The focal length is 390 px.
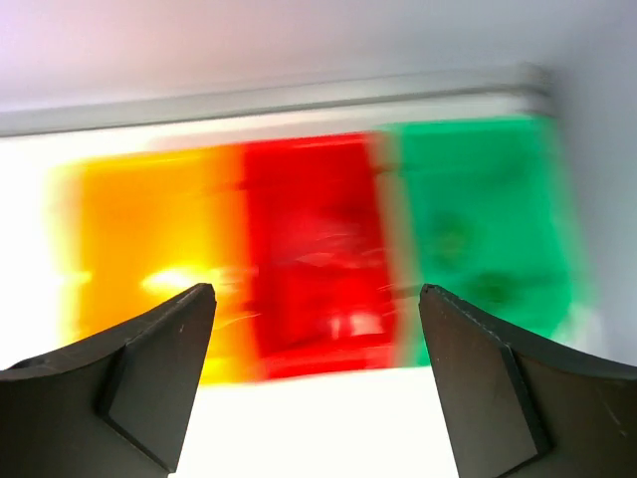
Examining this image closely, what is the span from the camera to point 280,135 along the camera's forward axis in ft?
1.27

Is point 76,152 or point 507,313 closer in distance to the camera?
point 507,313

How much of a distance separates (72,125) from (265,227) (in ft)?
0.76

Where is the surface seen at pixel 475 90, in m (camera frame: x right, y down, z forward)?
(0.166, -0.153, 0.404)

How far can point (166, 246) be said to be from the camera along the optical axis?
0.35 metres

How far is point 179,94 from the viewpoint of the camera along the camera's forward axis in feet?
1.30

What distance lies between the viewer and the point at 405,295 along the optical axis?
282 millimetres

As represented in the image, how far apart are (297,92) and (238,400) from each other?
29.9cm

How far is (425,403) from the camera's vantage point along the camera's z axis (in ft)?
1.09

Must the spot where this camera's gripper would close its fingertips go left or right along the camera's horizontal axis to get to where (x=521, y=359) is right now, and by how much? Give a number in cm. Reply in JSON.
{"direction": "right", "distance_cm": 4.0}

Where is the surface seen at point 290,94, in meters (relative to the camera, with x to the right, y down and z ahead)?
(-0.025, -0.147, 0.401)

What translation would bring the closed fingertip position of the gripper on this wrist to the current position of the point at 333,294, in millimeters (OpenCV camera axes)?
(16, 29, 194)

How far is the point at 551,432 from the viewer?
65 mm

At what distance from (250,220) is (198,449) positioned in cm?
19.6

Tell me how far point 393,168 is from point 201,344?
206 mm

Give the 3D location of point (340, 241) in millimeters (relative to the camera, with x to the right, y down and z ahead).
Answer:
(23, 4, 355)

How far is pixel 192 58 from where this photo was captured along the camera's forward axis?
1.147ft

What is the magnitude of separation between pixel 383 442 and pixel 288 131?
29.4 centimetres

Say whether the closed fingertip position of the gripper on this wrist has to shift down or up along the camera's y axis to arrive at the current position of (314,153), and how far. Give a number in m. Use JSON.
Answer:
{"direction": "up", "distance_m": 0.086}

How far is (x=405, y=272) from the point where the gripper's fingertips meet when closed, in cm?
14.9

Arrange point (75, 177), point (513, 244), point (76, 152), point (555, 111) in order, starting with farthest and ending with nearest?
point (555, 111), point (76, 152), point (513, 244), point (75, 177)

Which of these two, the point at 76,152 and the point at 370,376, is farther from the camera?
the point at 76,152

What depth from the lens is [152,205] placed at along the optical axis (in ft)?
1.18

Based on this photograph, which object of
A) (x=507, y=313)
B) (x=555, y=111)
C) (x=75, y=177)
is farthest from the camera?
(x=555, y=111)

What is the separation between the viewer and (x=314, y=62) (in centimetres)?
37.3

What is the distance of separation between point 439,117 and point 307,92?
137 mm
